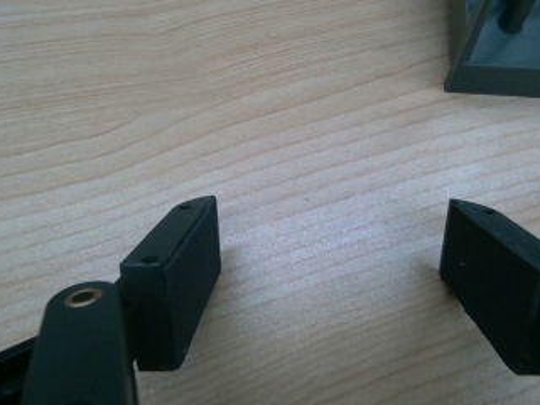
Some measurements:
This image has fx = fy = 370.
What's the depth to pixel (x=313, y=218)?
Around 11.6cm
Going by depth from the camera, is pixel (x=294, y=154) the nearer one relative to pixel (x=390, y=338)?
No
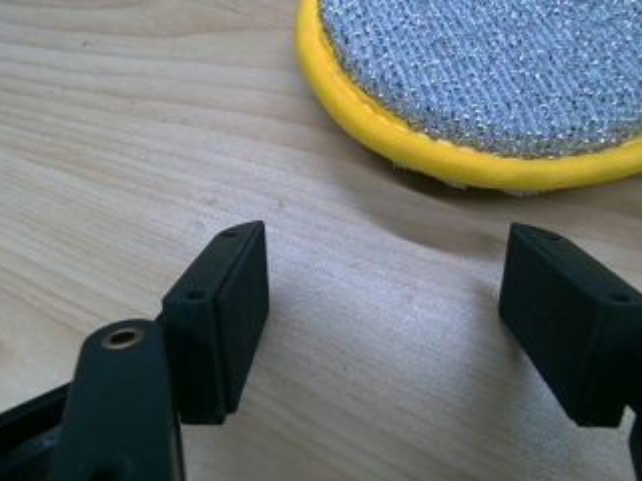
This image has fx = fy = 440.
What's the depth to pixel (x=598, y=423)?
Around 6.8cm
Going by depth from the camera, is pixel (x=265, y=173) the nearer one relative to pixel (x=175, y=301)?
No
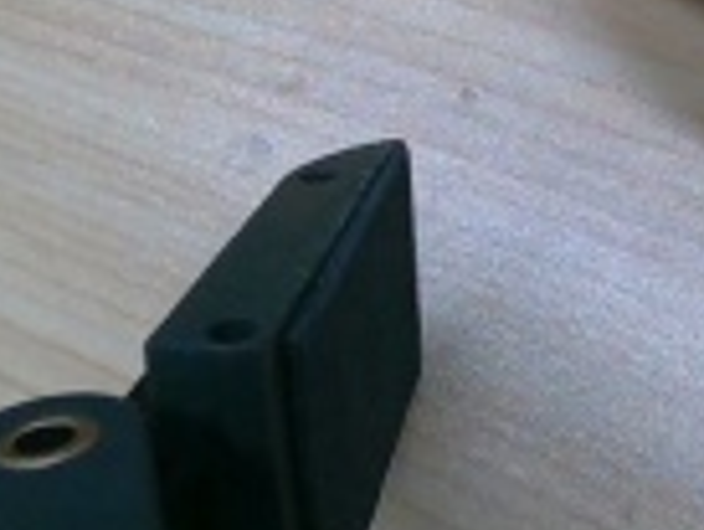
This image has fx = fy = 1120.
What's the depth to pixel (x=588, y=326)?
Around 11.0cm
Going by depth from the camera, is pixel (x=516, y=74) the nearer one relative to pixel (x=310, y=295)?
No
